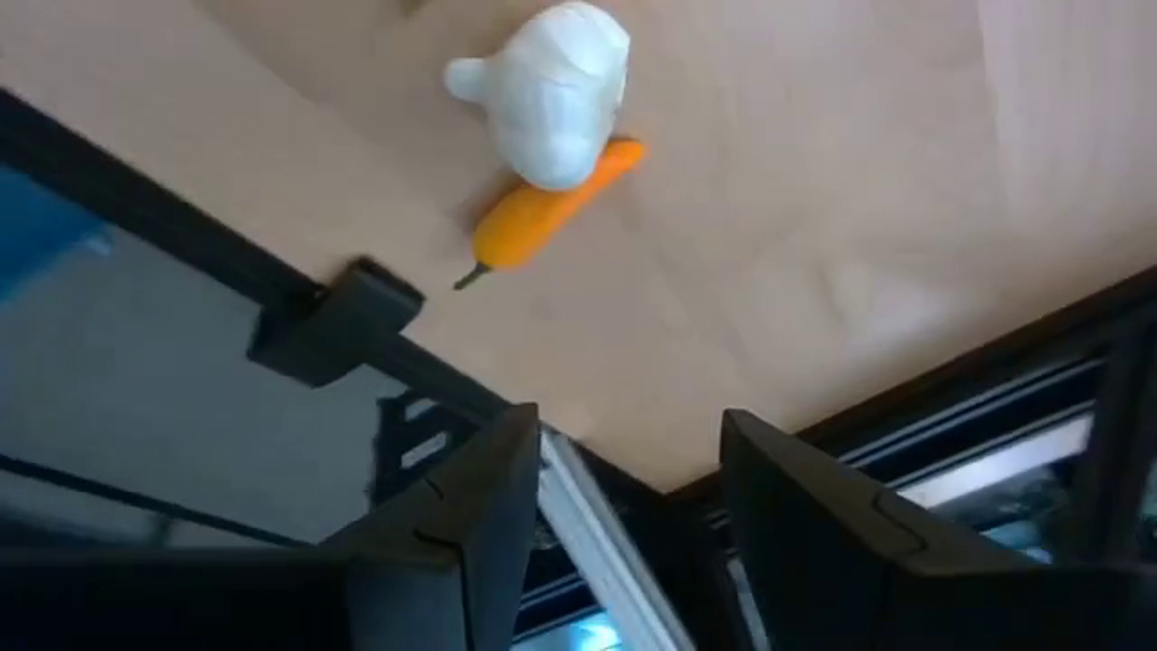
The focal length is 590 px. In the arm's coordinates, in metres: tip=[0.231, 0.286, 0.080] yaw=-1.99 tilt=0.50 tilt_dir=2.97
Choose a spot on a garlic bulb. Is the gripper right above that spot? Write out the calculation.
Garlic bulb: pixel (548, 82)
Going straight down, the gripper lands at: (586, 202)
Gap right in the picture ≈ -0.009 m
Gap up in the picture ≈ 0.038 m
Picture right, in the arm's axes = (cos(yaw), sin(yaw)) = (cos(-1.99), sin(-1.99)) = (-0.407, -0.913)
Picture up, in the arm's axes = (-sin(yaw), cos(yaw)) = (0.913, -0.407)
Move = gap right × picture right + gap up × picture up = -0.009 × (-0.407, -0.913) + 0.038 × (0.913, -0.407) = (0.038, -0.007) m
New position = tip + move = (0.231, 0.286) + (0.038, -0.007) = (0.269, 0.279) m
Distance to move = √(0.038² + (-0.007)²) = 0.039 m
Lined up (within 0.02 m)? 0.039 ≥ 0.02, so no
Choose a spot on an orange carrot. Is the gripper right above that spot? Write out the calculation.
Orange carrot: pixel (543, 214)
Going straight down, the gripper lands at: (586, 202)
Gap right in the picture ≈ -0.011 m
Gap up in the picture ≈ -0.002 m
Picture right, in the arm's axes = (cos(yaw), sin(yaw)) = (cos(-1.99), sin(-1.99)) = (-0.407, -0.913)
Picture up, in the arm's axes = (-sin(yaw), cos(yaw)) = (0.913, -0.407)
Move = gap right × picture right + gap up × picture up = -0.011 × (-0.407, -0.913) + (-0.002) × (0.913, -0.407) = (0.003, 0.011) m
New position = tip + move = (0.231, 0.286) + (0.003, 0.011) = (0.234, 0.297) m
Distance to move = √(0.003² + 0.011²) = 0.011 m
Lined up (within 0.02 m)? 0.011 < 0.02, so yes
